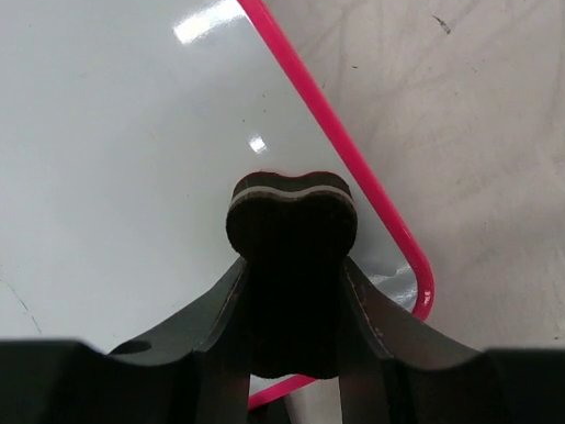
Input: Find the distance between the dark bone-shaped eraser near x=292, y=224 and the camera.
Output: 0.126 m
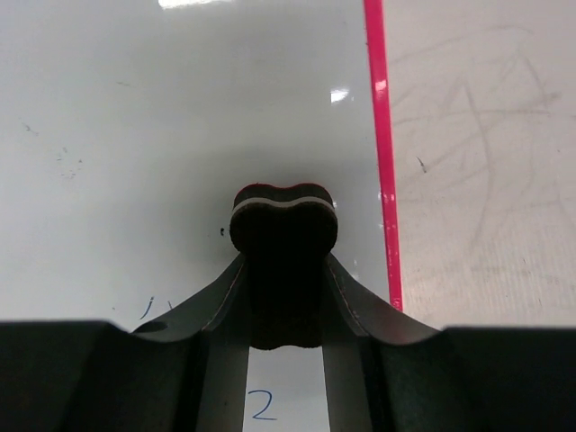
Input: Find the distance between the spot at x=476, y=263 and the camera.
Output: 0.248 m
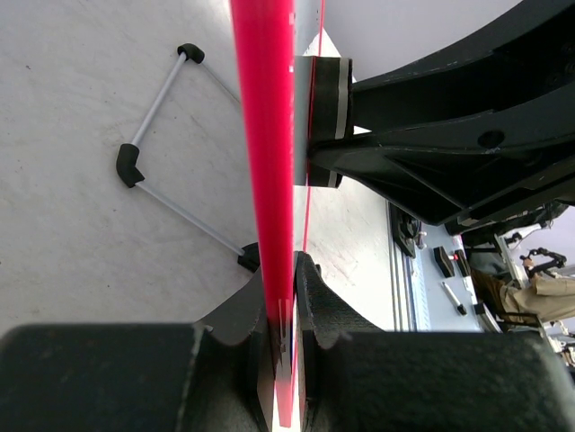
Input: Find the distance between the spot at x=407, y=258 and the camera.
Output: 0.561 m
